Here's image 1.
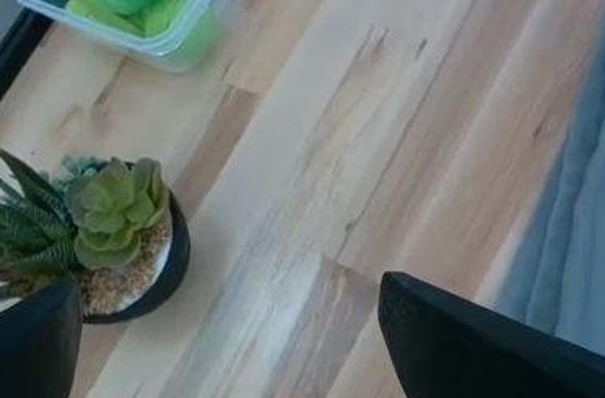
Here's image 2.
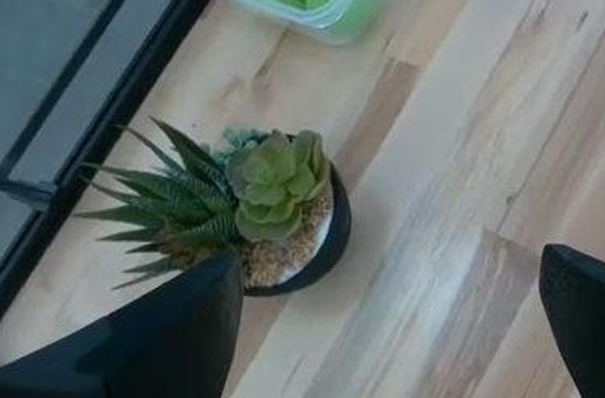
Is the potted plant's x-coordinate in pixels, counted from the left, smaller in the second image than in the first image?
No.
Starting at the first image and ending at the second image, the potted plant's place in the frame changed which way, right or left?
Right.
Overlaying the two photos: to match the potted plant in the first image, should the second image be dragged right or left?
Left.
